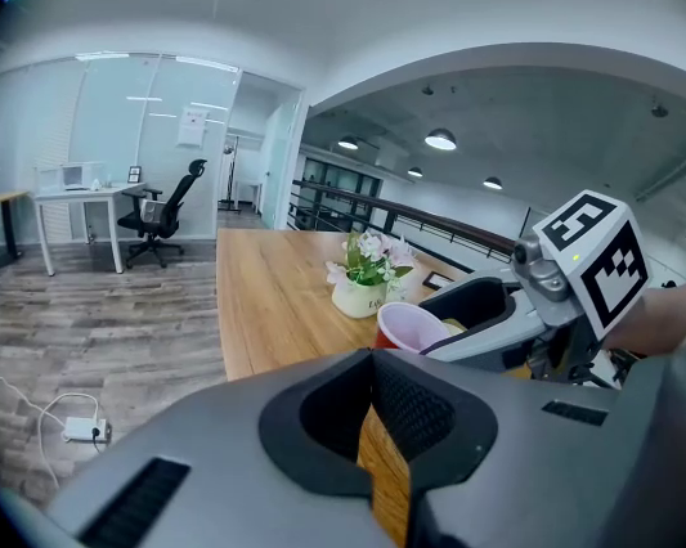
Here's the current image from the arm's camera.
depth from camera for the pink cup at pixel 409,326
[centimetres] Around 19.2 cm.
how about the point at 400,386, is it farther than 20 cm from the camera no
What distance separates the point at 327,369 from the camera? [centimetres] 8.4 cm or so.
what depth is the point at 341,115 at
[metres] I'd estimate 4.349 m.
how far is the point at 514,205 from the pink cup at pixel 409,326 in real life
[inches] Just about 239.7 in.
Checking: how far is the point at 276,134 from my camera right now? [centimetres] It's about 313.2 cm away.
